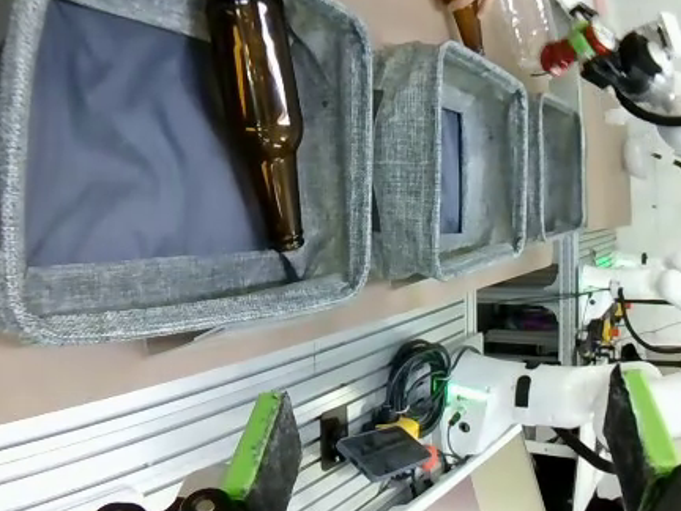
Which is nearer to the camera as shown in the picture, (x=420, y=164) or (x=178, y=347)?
(x=178, y=347)

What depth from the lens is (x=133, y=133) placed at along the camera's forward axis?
1.140 ft

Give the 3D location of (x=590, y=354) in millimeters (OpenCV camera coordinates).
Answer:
(941, 375, 1997)

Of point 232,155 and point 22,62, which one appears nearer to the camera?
point 22,62

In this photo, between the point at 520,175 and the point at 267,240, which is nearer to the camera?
the point at 267,240

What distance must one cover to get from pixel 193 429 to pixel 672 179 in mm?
3341

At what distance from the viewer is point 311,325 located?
0.508 m

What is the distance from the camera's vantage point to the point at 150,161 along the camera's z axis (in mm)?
359

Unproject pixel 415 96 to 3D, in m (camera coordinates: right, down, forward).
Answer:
(0.065, -0.137, 0.478)

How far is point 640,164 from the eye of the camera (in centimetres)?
254.7

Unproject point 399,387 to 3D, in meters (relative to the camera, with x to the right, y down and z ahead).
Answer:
(0.093, 0.207, 0.880)

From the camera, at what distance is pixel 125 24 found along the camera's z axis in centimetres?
33.3

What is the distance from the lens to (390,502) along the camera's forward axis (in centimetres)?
89.4

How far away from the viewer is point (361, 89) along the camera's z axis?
44.1 cm

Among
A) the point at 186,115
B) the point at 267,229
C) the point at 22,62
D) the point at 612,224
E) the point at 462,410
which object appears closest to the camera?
the point at 22,62

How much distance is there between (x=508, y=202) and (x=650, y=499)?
669 mm

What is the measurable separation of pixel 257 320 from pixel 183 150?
130 mm

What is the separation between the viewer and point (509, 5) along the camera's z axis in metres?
0.891

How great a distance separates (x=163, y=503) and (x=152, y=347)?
268mm

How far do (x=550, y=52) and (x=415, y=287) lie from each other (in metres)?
0.448

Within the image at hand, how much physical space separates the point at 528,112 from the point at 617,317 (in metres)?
1.519

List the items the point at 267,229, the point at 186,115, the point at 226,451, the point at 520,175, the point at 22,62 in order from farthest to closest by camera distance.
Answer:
the point at 520,175, the point at 226,451, the point at 267,229, the point at 186,115, the point at 22,62

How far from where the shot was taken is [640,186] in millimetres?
3153
